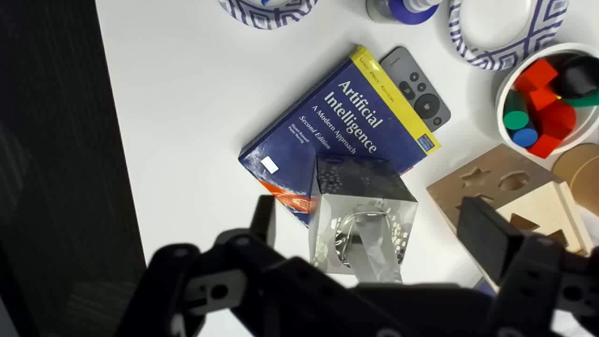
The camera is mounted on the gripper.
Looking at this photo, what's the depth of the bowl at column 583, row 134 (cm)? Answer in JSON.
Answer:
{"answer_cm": 49.2}
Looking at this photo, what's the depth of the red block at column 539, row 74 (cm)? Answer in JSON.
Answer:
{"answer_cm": 43.9}
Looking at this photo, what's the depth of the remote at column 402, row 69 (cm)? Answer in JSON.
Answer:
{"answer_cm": 49.4}
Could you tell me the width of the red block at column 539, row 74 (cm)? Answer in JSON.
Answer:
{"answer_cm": 3.1}
